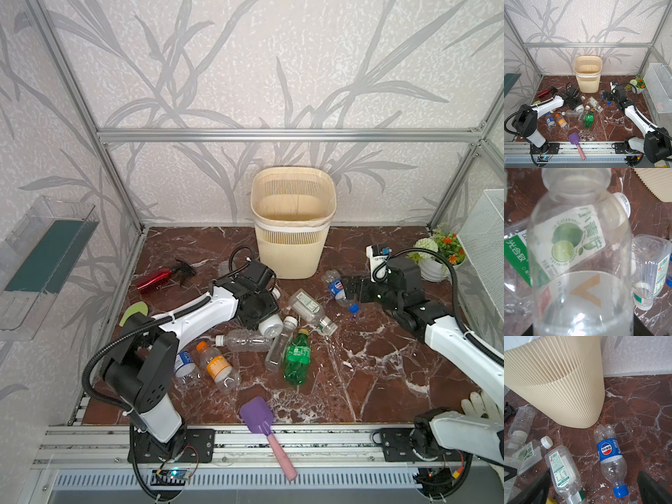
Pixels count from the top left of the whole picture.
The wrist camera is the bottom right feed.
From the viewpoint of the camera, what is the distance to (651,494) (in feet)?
0.23

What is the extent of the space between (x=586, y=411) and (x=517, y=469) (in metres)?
0.23

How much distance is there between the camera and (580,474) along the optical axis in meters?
0.27

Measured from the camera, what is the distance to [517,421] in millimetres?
371

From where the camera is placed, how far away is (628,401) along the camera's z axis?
33.8cm

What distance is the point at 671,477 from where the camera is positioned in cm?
20.7

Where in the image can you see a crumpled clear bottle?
(612, 452)

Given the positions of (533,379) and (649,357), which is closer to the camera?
(533,379)

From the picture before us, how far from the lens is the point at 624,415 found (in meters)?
0.32

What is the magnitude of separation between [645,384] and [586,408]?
25.8 centimetres

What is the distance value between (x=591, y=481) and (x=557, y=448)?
0.12 m

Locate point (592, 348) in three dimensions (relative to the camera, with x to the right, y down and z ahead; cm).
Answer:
(1.0, -13.6, 19.4)

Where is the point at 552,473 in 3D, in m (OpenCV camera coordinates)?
(-0.083, 0.120, 0.231)

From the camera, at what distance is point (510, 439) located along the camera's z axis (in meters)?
0.34

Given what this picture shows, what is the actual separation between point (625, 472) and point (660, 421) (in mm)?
184

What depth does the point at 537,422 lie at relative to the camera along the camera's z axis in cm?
42.7

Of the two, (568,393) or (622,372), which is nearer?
(568,393)

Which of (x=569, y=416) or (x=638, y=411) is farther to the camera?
(x=638, y=411)

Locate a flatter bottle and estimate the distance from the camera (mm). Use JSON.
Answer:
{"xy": [531, 453], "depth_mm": 301}

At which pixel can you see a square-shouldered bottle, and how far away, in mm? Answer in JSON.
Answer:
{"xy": [562, 469], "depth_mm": 230}
